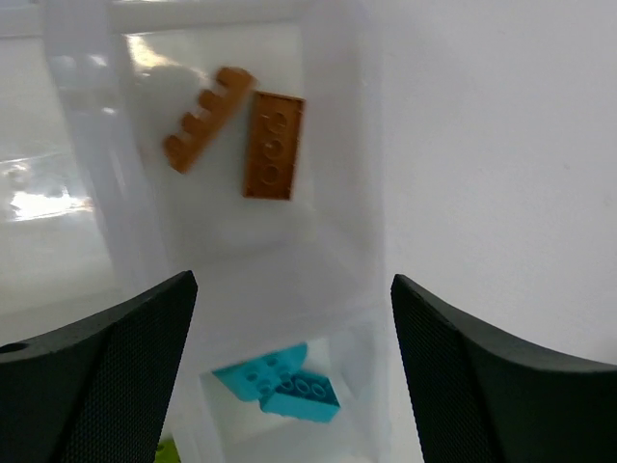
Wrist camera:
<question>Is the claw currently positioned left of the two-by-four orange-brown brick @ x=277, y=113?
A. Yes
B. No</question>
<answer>B</answer>
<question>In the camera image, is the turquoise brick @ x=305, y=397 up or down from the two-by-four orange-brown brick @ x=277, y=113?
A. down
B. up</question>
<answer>A</answer>
